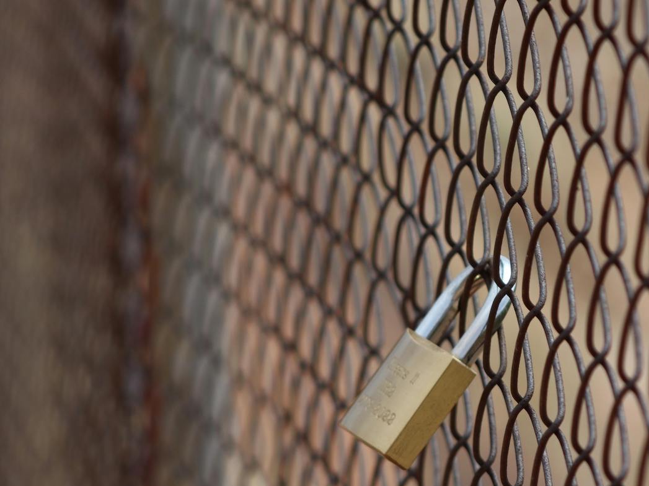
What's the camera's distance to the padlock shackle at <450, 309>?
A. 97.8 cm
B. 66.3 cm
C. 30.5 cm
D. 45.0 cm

D. 45.0 cm

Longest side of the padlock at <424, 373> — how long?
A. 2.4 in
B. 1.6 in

A. 2.4 in

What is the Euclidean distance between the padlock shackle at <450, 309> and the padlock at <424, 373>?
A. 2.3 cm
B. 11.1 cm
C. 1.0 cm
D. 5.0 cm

A. 2.3 cm

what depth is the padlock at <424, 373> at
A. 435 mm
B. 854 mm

A. 435 mm

